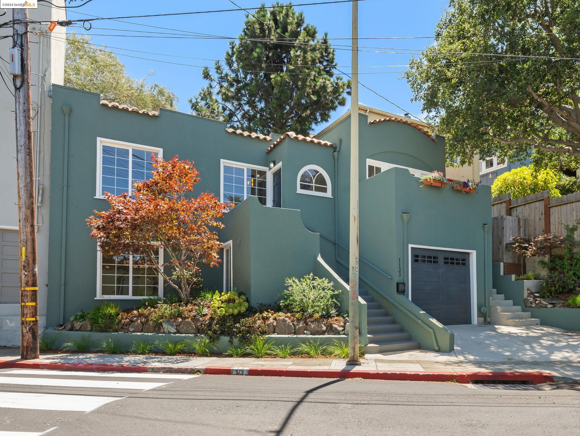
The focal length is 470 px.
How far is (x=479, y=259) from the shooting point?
1446 centimetres

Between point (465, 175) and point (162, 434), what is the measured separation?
80.7 feet

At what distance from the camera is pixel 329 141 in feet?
53.7

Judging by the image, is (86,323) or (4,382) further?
(86,323)

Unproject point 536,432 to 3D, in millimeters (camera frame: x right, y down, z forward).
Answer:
(2654, 2309, 5020)

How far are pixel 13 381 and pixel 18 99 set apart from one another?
20.3ft

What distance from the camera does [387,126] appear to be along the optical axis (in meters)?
16.2

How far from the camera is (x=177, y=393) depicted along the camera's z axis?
6883mm

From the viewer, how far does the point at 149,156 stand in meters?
14.1

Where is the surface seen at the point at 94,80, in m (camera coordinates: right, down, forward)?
(-10.94, -7.68, 26.08)

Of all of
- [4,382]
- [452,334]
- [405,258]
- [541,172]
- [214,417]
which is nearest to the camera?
[214,417]

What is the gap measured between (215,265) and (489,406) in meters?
7.66

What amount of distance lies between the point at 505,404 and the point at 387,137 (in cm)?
1116

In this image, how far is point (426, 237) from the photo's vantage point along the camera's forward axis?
13367mm

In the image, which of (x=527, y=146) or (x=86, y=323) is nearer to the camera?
(x=86, y=323)

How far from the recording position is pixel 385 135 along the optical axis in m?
16.1

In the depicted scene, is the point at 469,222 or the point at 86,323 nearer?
the point at 86,323

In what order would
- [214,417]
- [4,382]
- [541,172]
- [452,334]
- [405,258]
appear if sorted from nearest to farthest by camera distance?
1. [214,417]
2. [4,382]
3. [452,334]
4. [405,258]
5. [541,172]

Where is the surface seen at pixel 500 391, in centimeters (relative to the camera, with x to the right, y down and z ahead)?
(339, 278, 749)

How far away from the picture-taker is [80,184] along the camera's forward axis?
12.8 metres

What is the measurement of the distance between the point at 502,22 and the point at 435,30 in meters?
3.13

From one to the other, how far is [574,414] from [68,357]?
9.58 meters

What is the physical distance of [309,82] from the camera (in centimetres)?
2447
